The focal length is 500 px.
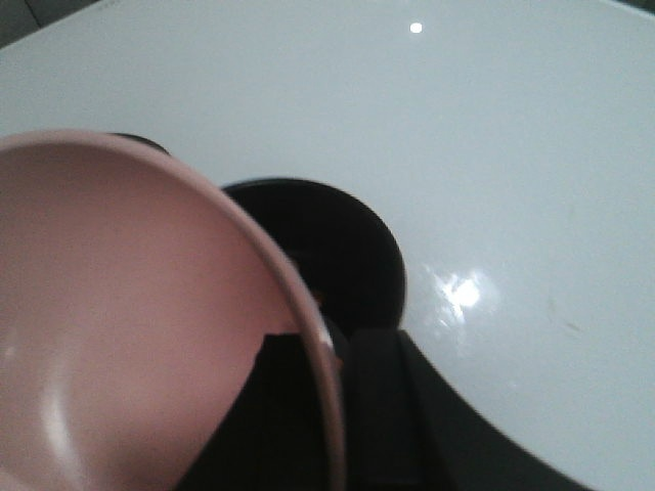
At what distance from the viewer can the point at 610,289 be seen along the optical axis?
14.70 inches

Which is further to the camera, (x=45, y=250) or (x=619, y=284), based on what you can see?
(x=619, y=284)

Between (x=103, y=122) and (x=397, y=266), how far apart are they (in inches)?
14.87

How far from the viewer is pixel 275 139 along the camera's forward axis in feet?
1.606

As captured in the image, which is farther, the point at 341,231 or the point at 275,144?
the point at 275,144

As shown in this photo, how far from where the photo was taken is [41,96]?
1.823 ft

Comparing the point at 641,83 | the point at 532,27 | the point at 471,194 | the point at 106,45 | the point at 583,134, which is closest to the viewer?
the point at 471,194

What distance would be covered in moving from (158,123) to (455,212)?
1.016 ft

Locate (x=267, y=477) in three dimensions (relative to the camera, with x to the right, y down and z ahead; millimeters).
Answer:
(-9, 37, 78)

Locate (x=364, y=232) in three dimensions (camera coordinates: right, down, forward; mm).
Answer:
(26, -1, 329)

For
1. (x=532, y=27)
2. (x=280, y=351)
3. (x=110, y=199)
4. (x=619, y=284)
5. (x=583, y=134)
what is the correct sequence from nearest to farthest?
(x=280, y=351)
(x=110, y=199)
(x=619, y=284)
(x=583, y=134)
(x=532, y=27)

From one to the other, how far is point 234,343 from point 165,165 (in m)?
0.057

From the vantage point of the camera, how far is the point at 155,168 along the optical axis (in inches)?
4.84

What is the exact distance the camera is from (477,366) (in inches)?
13.69

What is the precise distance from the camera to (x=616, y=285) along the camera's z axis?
375 mm

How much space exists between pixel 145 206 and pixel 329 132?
37.3 centimetres

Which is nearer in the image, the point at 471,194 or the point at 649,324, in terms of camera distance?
the point at 649,324

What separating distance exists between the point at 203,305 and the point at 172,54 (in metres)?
0.510

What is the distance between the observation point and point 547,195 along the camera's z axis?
427 millimetres

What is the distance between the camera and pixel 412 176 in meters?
0.450

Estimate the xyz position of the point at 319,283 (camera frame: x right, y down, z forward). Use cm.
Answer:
(-0.4, 3.9, 38.9)

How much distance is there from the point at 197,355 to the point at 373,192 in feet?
1.025

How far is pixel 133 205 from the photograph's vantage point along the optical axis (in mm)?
131
